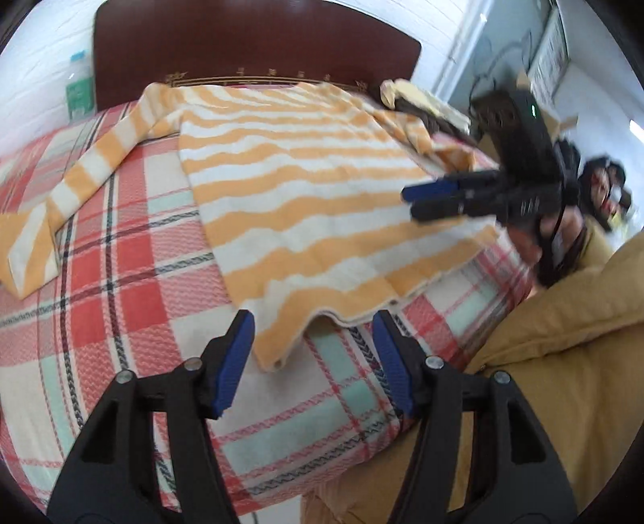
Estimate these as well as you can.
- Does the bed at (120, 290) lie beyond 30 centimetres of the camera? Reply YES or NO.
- NO
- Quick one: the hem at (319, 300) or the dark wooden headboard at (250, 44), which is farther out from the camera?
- the dark wooden headboard
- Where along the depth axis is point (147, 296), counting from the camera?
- 13.0 centimetres
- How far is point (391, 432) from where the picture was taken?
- 12.3 centimetres
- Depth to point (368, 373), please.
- 14.1 centimetres
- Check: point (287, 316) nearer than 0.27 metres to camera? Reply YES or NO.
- YES
